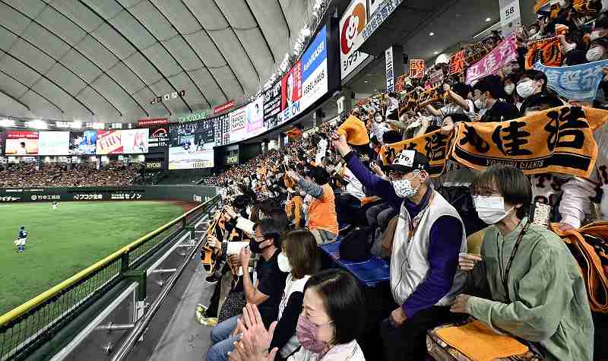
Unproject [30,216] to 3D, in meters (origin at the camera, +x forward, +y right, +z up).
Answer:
(17.19, -16.61, -2.17)

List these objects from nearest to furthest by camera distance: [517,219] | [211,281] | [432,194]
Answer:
[517,219] < [432,194] < [211,281]

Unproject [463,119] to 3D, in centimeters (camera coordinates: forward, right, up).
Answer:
(319, 180, 69)

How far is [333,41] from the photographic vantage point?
47.3 feet

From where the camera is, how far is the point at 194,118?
37500mm

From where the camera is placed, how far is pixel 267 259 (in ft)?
8.57

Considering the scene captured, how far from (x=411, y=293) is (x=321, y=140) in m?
4.51

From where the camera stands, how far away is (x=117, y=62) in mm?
32156

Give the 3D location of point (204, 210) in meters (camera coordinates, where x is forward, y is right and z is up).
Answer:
(10.92, -3.86, -1.17)

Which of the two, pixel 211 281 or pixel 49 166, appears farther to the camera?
pixel 49 166

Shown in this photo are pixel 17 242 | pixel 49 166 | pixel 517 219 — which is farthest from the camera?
pixel 49 166

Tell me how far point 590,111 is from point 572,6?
3455 millimetres

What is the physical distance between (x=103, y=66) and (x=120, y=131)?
32.0ft

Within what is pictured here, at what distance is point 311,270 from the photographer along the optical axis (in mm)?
1978

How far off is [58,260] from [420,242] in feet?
32.7

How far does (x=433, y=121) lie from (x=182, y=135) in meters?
38.6

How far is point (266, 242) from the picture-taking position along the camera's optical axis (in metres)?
2.58

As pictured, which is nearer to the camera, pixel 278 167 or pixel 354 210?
pixel 354 210

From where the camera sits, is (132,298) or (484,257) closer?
(484,257)

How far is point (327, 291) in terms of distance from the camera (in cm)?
125

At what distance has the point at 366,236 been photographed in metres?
2.99

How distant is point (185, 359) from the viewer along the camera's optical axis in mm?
2984

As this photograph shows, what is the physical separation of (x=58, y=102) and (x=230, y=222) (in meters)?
46.4
